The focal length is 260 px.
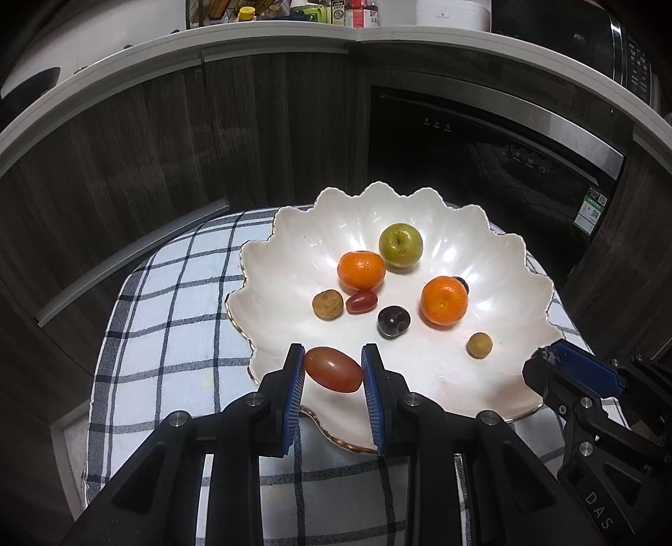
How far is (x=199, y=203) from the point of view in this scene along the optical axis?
1.610 feet

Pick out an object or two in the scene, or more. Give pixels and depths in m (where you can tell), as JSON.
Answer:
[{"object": "brown speckled round fruit", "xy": [326, 304], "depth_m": 0.227}, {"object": "black built-in oven", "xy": [482, 142], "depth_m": 0.391}, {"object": "pale countertop", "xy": [273, 38]}, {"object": "oblong red grape tomato", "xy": [333, 374], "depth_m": 0.110}, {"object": "scalloped white bowl", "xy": [293, 234], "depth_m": 0.260}]

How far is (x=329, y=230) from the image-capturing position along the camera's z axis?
11.09 inches

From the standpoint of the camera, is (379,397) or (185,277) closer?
(379,397)

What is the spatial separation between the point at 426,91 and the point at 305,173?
369 millimetres

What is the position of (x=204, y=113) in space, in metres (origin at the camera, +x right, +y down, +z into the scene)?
(-0.248, -0.334, 0.371)

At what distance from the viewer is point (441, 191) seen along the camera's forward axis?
547 mm

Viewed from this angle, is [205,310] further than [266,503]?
Yes

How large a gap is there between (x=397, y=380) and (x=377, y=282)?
155mm

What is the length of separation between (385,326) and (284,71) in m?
0.551

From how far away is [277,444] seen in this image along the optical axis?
0.064 meters

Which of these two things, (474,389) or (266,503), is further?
(474,389)

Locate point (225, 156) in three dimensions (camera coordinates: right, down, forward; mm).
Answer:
(-226, -275, 461)

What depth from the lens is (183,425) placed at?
2.45 inches

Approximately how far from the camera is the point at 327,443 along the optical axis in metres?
0.168

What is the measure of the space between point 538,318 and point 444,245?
141 millimetres

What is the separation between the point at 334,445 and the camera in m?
0.167

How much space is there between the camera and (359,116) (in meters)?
0.591
